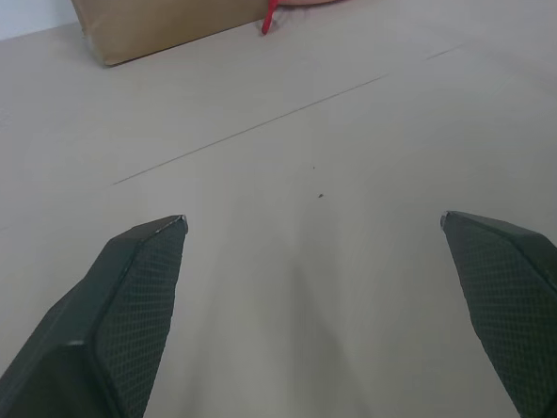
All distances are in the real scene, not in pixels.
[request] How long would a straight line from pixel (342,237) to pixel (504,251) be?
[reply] Approx. 11.9 cm.
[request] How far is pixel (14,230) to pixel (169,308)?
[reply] Approx. 19.8 cm.
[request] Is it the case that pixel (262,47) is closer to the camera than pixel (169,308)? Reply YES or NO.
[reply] NO.
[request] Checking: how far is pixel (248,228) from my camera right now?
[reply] Approx. 20.4 cm.
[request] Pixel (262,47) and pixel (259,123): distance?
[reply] Approx. 13.7 cm.
